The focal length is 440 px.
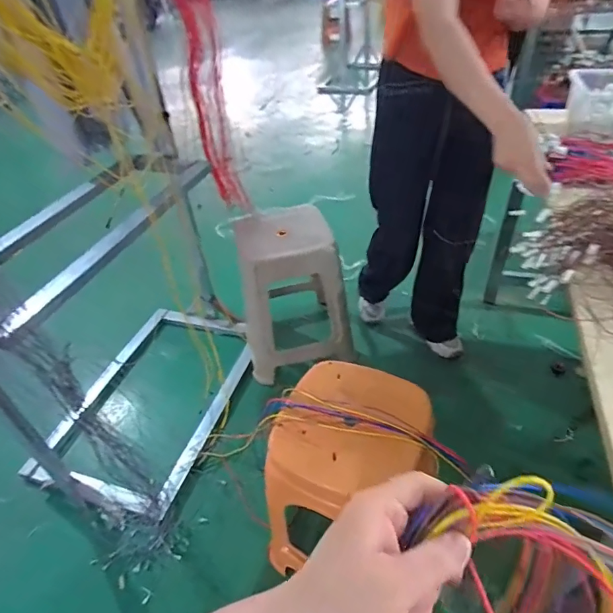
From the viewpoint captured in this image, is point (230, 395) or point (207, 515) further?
point (230, 395)

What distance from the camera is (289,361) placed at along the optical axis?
4.656 ft

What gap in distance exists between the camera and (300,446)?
0.796 meters

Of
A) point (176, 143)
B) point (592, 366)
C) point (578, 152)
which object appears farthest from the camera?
point (176, 143)

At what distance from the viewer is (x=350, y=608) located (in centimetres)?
22.7

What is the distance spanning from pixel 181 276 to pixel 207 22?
0.702m

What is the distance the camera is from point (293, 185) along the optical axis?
232.9cm

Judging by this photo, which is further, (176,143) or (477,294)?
(477,294)

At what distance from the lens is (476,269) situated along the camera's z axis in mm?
1501

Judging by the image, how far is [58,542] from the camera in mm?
1542

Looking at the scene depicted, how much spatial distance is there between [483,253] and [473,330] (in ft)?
0.881

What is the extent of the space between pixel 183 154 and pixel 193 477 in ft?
3.117

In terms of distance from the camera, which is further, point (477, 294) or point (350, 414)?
point (477, 294)

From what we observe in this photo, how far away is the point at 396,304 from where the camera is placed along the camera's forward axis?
1544 millimetres

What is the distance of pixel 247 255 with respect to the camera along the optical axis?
1402 millimetres

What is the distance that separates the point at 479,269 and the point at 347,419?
93.0 cm

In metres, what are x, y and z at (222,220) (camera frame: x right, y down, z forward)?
(-0.404, -0.413, 2.090)

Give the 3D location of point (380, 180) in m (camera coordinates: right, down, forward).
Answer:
(0.219, -0.373, 1.286)

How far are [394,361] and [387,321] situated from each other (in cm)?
14.5

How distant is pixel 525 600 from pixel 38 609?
6.577 feet

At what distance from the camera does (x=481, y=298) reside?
153.5 cm

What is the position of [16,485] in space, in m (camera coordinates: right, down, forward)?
(-0.908, 0.560, 1.366)

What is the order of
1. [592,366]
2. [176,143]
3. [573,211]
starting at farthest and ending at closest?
[176,143] → [573,211] → [592,366]
